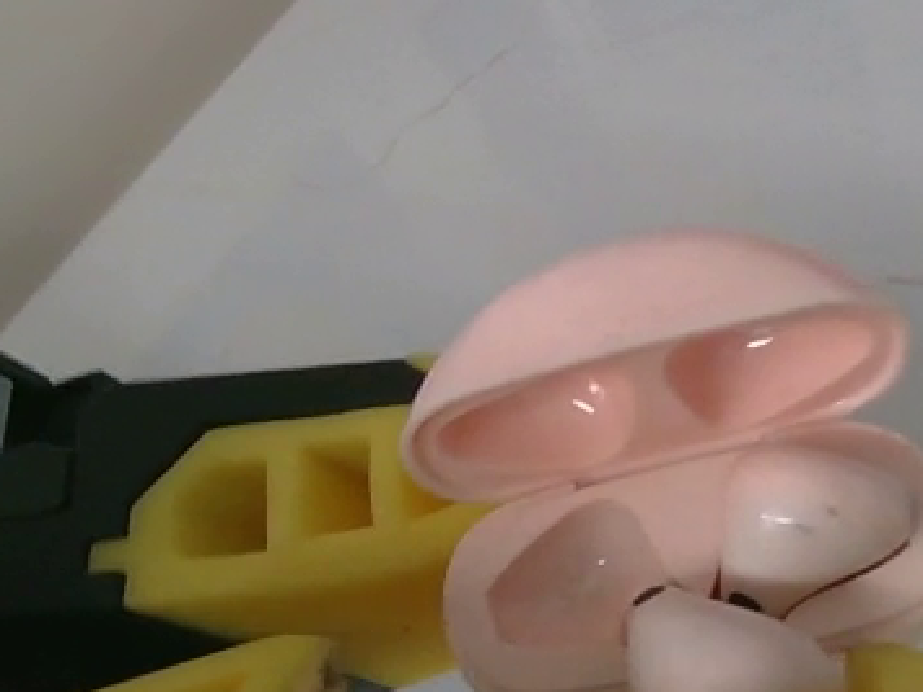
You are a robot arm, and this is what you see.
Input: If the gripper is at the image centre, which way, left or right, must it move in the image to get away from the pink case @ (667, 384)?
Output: left
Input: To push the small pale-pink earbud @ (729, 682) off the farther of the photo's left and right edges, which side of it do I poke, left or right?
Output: right
